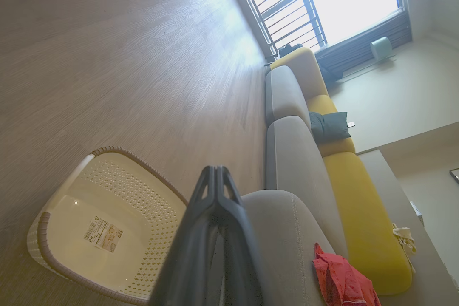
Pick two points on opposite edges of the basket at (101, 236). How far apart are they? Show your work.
True size ≈ 22.7 cm
Edges: (80, 283), (138, 158)
Size in the image = √((138 − 80)² + (283 − 158)²) = 138 px
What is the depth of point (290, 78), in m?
2.252
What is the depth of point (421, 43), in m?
2.609
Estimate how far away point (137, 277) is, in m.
0.476
